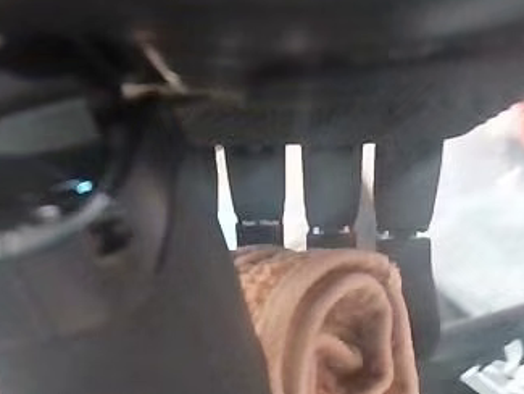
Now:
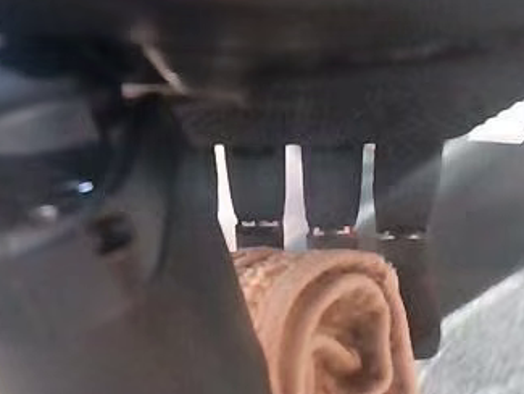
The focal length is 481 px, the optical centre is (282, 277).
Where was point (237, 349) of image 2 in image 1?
on the gripper
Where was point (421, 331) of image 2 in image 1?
on the gripper
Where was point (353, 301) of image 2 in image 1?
moved
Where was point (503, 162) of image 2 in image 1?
out of view
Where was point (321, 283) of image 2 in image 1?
moved
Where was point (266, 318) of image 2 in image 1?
moved
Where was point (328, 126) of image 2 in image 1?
on the gripper
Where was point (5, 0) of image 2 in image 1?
on the gripper
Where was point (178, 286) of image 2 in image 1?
on the gripper
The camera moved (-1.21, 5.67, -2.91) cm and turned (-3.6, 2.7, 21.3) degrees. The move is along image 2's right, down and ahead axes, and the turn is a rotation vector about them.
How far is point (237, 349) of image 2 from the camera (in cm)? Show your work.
In image 1: it moves with the camera, so can't triangulate
Depth: about 6.5 cm
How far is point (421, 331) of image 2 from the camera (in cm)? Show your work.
In image 1: it moves with the camera, so can't triangulate
Depth: about 11.2 cm
